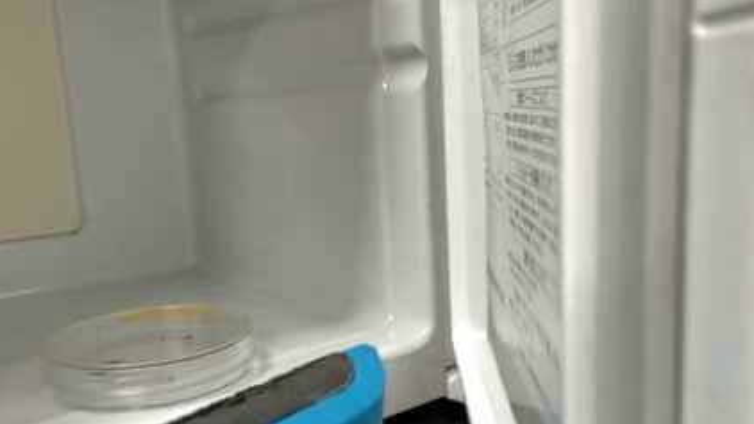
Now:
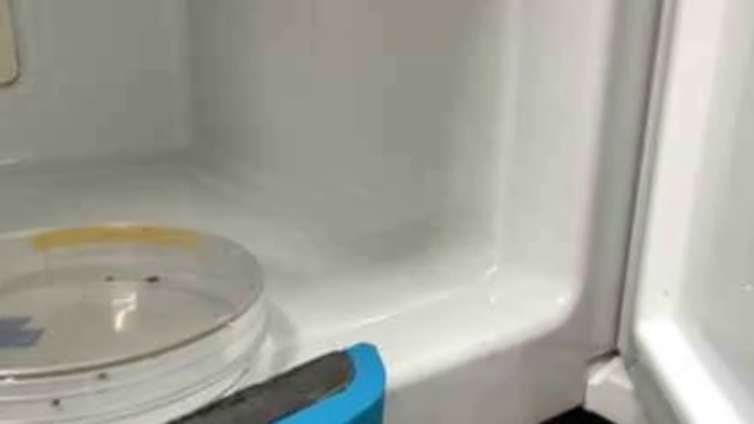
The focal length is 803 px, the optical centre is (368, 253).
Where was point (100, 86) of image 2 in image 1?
[136, 228]
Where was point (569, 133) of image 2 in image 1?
[416, 236]
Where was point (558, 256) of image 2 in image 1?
[420, 306]
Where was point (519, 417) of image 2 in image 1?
[404, 401]
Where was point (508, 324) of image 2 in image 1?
[393, 347]
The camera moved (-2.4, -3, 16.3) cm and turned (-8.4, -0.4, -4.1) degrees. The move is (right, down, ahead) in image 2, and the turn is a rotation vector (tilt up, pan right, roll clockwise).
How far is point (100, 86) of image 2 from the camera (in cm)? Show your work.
Match in image 1: (136, 228)
Lens distortion: small
Without the rotation = (136, 228) rotated by (8.4, 0.4, 4.1) degrees = (145, 92)
Shift in x = 145 - 100 = 45 px
Pixels from centre = 145 - 368 = -223 px
Depth = (focal length * move right - pixels from centre * move ahead) / shift = (803 * (-2.4) - (-223) * 16.3) / 45 = (-1927.2 - (-3634.9)) / 45 = 1707.7 / 45 = 37.9 cm
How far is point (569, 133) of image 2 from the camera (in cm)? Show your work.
Match in image 1: (416, 236)
Lens distortion: small
Without the rotation = (416, 236) rotated by (8.4, 0.4, 4.1) degrees = (428, 121)
Shift in x = 428 - 569 = -141 px
Pixels from centre = 428 - 368 = 60 px
Depth = (focal length * move right - pixels from centre * move ahead) / shift = (803 * (-2.4) - 60 * 16.3) / (-141) = (-1927.2 - 978) / (-141) = -2905.2 / (-141) = 20.6 cm
